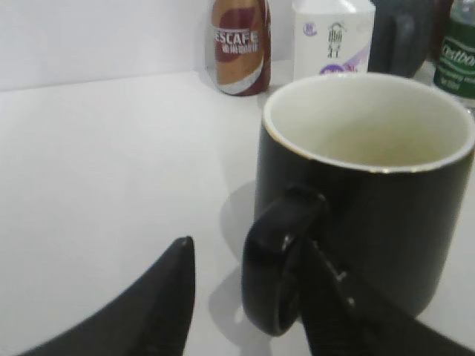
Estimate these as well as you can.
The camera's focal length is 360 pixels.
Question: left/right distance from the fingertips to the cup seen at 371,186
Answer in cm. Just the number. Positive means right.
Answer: 3.9

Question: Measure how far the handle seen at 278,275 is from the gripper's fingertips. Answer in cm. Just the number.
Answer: 1.4

